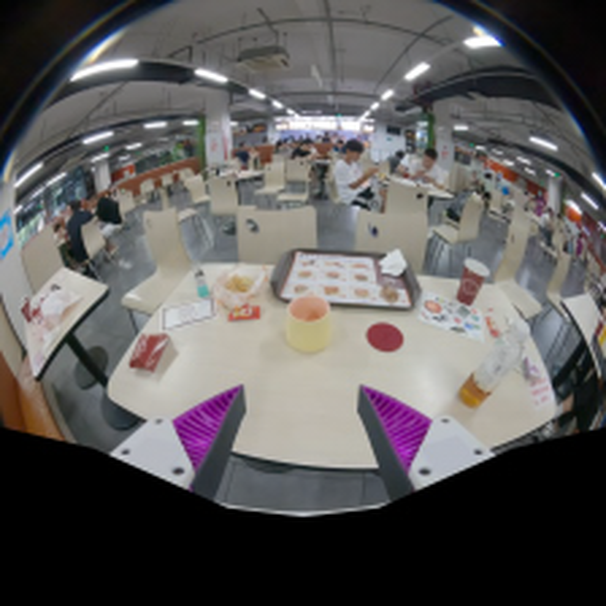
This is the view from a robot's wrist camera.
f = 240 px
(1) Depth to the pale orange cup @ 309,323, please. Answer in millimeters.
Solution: Roughly 442 millimeters from the viewpoint.
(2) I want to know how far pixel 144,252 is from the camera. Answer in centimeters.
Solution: The depth is 279.6 centimeters.
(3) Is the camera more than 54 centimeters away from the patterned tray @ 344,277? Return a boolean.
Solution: true
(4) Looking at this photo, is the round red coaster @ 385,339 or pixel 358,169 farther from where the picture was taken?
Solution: Pixel 358,169 is more distant.
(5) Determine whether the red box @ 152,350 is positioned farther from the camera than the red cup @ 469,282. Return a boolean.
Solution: false
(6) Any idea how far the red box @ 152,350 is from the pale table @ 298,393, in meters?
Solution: 0.341 meters or so.
